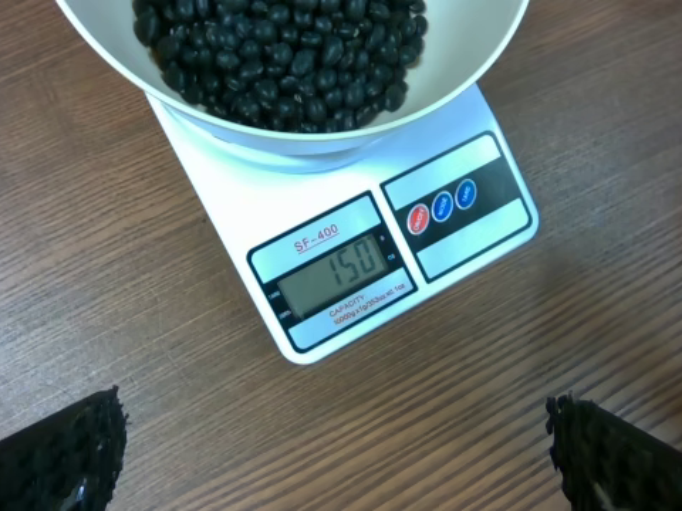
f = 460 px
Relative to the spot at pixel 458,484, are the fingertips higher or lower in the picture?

Higher.

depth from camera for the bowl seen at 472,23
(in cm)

18.5 cm.

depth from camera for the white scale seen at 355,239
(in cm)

22.5 cm.

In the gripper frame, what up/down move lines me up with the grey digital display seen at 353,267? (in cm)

Down: 3.2 cm.

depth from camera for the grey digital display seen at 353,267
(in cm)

22.5 cm.

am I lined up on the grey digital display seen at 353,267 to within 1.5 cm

No.

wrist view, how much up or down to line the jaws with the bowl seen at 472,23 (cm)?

Up: 7.5 cm.

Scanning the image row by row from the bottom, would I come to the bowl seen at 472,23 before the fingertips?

No.

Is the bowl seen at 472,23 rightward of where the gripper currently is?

Yes.

